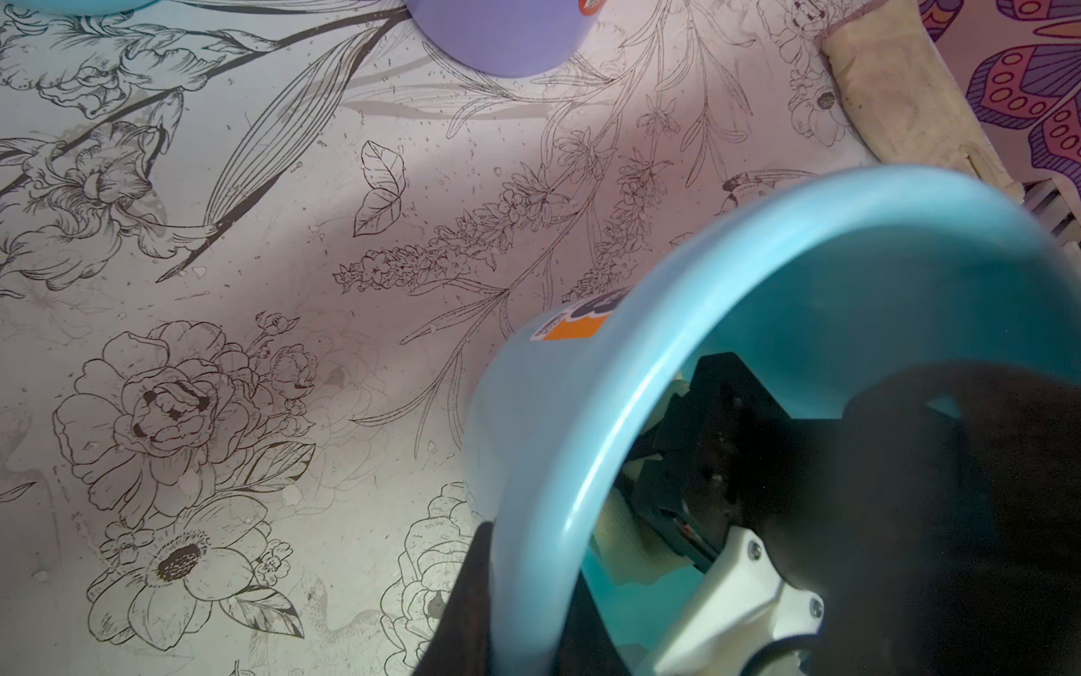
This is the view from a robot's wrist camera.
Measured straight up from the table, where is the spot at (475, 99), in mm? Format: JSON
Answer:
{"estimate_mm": 0}
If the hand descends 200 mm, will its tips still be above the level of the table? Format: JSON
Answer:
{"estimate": false}
